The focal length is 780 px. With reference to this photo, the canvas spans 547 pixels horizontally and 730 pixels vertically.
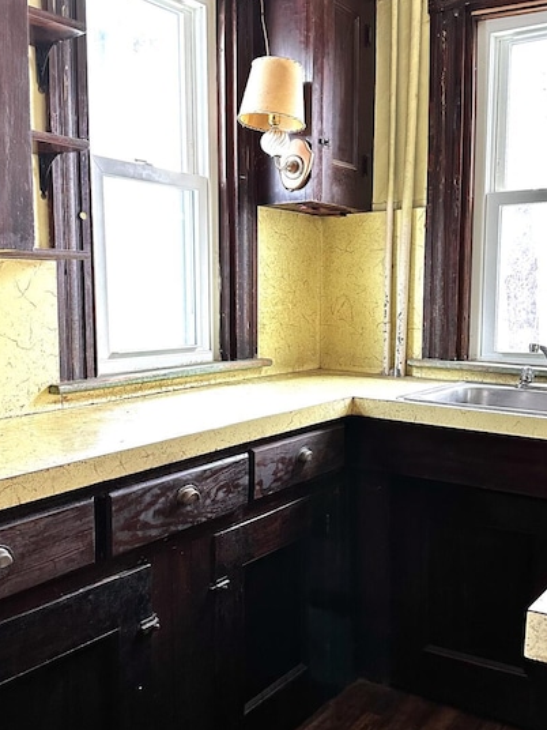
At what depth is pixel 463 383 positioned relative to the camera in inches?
107

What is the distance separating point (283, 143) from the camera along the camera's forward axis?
254 cm

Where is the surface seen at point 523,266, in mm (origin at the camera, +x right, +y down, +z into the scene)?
(859, -338, 2732)

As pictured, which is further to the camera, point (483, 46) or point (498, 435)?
point (483, 46)

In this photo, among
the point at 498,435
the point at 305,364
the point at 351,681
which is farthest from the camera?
the point at 305,364

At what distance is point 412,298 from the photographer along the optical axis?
2.91 m

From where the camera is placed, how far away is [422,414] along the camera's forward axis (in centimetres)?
216

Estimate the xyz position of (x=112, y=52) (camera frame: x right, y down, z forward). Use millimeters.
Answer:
(-461, -889, 2238)

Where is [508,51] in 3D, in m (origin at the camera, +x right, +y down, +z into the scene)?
(0.79, -1.06, 2.71)

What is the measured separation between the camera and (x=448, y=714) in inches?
90.1

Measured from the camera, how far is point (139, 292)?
7.76ft

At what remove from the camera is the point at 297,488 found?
2111 millimetres

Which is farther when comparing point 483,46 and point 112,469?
point 483,46

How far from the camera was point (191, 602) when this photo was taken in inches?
68.1

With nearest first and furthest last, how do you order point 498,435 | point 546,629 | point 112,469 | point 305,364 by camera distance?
point 546,629 < point 112,469 < point 498,435 < point 305,364

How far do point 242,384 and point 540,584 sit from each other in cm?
108

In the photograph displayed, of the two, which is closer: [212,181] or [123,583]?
[123,583]

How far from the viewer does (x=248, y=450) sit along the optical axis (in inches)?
73.8

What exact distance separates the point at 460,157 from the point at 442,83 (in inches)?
10.4

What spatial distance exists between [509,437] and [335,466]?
19.2 inches

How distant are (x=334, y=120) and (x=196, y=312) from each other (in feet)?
2.61

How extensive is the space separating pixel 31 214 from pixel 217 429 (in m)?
0.60

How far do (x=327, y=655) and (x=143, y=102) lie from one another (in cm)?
174
